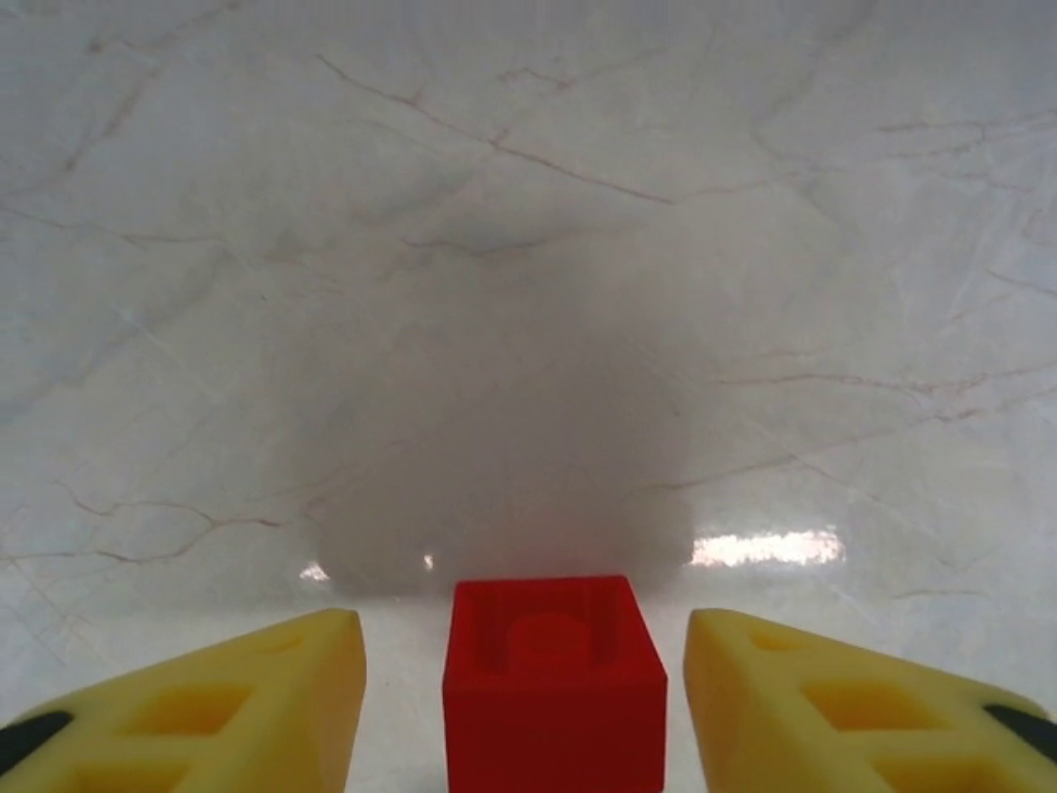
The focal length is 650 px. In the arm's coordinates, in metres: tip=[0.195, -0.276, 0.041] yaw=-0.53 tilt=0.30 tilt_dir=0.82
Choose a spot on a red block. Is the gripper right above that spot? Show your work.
Red block: at (555, 681)
Going straight down, the gripper lands at: (520, 617)
Error right in the image ≈ 0.004 m
Error up in the image ≈ -0.003 m
Image right, in the arm's axes = (cos(yaw), sin(yaw)) = (cos(-0.53), sin(-0.53)) = (0.863, -0.506)
Image up, in the arm's axes = (-sin(yaw), cos(yaw)) = (0.506, 0.863)
Move = error right × image right + error up × image up = 0.004 × (0.863, -0.506) + (-0.003) × (0.506, 0.863) = (0.002, -0.005) m
New position = tip + move = (0.195, -0.276) + (0.002, -0.005) = (0.197, -0.281) m
Length of the move = √(0.002² + (-0.005)²) = 0.005 m
Lined up (within 0.02 m)? 0.005 < 0.02, so yes
